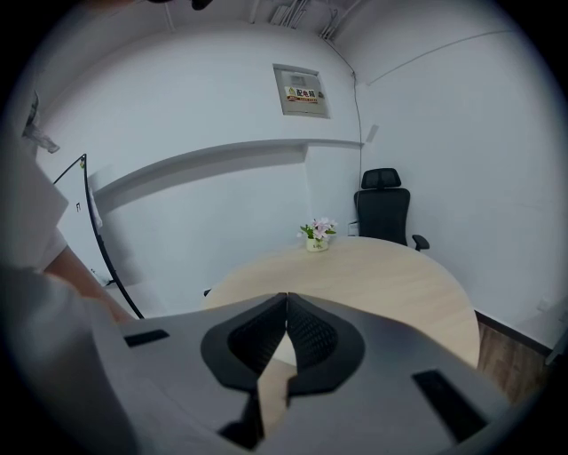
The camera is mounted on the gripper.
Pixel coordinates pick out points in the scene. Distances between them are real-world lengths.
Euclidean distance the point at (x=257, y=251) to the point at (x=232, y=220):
13.1 inches
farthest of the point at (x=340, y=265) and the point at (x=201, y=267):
the point at (x=201, y=267)
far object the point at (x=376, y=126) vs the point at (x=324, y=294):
the point at (x=376, y=126)
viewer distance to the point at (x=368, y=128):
40.8 inches
